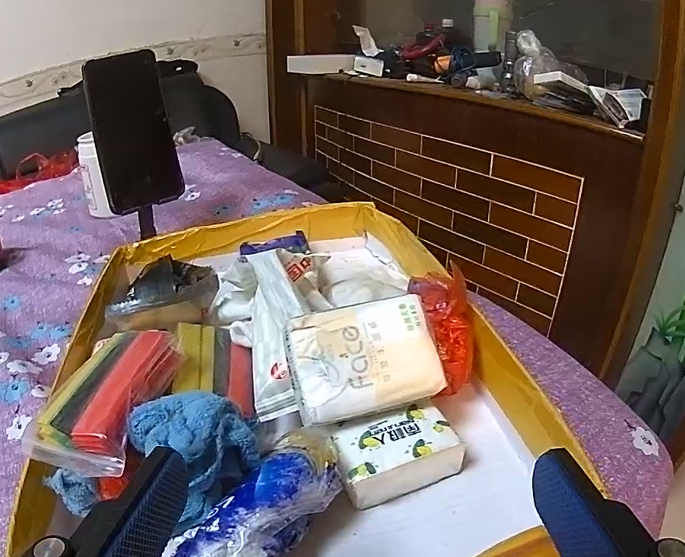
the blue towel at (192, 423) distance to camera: 16.8 cm
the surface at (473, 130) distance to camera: 93.7 cm
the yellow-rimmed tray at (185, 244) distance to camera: 38.0 cm
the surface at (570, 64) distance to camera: 87.2 cm
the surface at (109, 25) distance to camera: 148.6 cm
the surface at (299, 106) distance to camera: 165.2 cm
